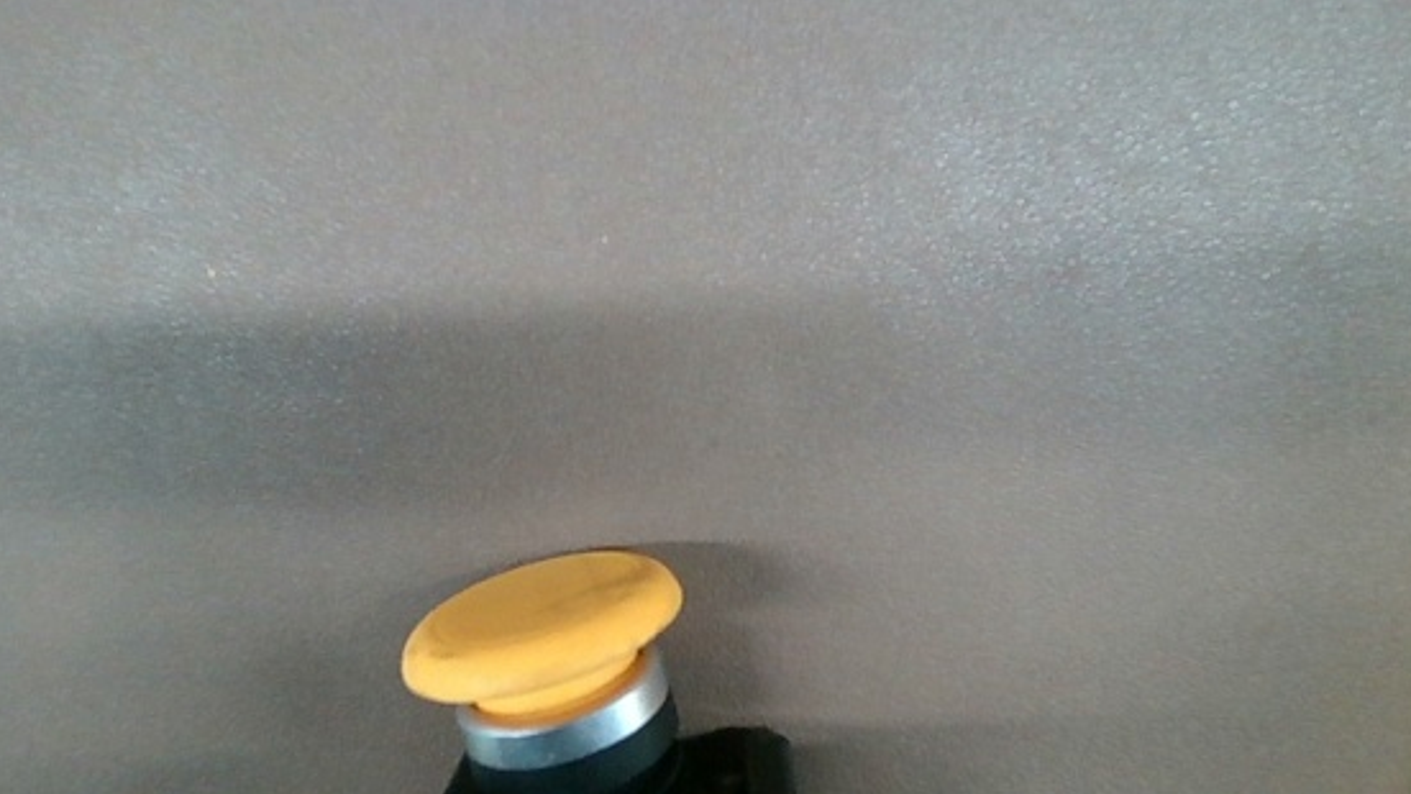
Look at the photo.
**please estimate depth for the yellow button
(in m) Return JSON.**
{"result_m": 0.127}

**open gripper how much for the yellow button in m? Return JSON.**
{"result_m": 0.037}

